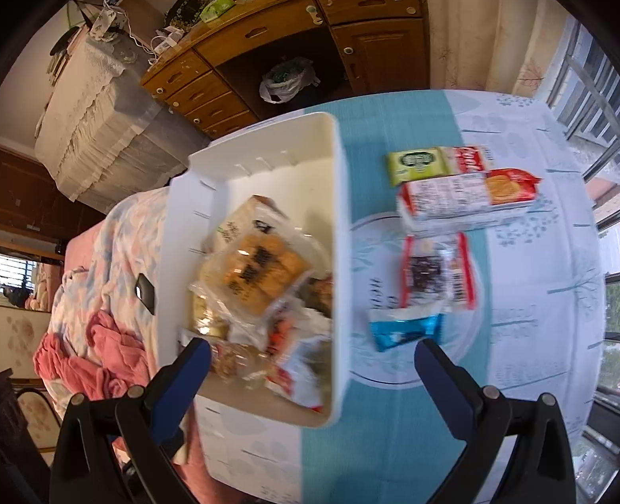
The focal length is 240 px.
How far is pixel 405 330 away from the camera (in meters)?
0.21

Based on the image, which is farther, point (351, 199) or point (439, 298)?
point (351, 199)

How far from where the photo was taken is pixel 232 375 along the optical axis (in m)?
0.26

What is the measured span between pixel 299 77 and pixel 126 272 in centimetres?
108.5

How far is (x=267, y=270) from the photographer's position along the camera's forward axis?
0.22 metres

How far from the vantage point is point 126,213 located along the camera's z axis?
0.69 metres

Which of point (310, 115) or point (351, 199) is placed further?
point (351, 199)

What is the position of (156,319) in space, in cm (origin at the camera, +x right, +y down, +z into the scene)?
(-20.3, 8.5, 26.4)

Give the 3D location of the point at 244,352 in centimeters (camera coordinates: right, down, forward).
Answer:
(-7.2, 10.9, 24.2)

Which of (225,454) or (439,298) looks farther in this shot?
(225,454)

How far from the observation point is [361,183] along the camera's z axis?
0.908 feet

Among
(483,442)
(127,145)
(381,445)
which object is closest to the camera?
(483,442)

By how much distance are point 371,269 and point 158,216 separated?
2.024ft

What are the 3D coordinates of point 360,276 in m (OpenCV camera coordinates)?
(0.054, 0.026, 0.256)

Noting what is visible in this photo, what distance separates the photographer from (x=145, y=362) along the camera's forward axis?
51.9 centimetres

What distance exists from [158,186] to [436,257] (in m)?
1.66

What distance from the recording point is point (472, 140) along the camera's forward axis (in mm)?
233

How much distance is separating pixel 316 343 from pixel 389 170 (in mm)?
209

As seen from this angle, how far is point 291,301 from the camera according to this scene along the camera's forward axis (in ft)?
0.74

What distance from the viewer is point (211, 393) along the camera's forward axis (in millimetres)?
226

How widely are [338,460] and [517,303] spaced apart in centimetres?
28.1

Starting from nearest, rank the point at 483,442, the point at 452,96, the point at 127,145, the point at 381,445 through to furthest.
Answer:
the point at 483,442
the point at 381,445
the point at 452,96
the point at 127,145

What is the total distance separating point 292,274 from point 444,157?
0.717 ft
